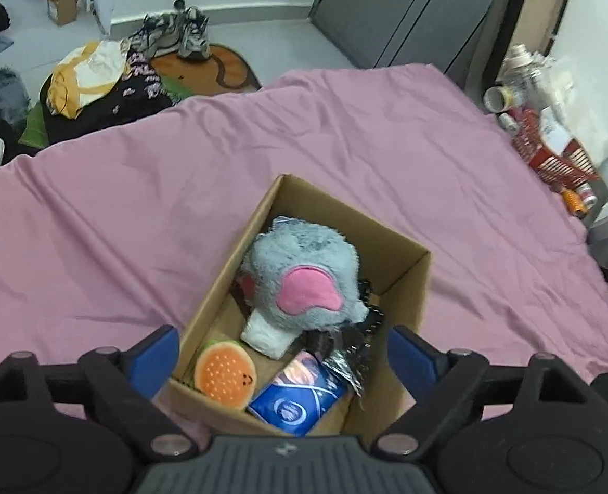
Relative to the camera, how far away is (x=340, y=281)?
29.8 centimetres

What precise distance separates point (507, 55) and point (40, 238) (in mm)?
920

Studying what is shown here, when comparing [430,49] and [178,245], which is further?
[430,49]

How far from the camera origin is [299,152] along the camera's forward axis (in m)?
0.461

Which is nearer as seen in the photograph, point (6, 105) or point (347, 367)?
point (347, 367)

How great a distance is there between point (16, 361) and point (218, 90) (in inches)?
46.79

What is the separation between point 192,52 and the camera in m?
1.115

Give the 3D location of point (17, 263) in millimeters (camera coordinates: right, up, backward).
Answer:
(-269, -17, -292)

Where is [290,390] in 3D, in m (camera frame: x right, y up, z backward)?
(-0.010, -0.114, -0.294)

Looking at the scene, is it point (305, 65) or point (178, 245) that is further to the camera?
point (305, 65)

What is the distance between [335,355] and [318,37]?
5.136ft

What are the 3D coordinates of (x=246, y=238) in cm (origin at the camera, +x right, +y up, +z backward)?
(-4.2, 0.6, -27.9)

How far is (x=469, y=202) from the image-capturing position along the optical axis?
52.6 centimetres

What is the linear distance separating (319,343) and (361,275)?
0.335 feet

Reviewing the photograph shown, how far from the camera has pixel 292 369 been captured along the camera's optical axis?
0.304 m

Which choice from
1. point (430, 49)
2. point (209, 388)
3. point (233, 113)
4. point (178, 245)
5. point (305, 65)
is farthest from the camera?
point (305, 65)

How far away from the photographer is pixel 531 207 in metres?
0.580

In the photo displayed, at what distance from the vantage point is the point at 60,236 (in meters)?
0.321

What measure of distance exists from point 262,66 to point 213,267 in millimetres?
1141

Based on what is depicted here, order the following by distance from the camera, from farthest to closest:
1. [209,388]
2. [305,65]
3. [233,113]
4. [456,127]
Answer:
1. [305,65]
2. [456,127]
3. [233,113]
4. [209,388]

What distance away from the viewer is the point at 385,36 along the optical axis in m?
1.327

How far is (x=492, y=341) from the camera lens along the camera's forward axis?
0.412m

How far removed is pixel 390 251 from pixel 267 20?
1490mm
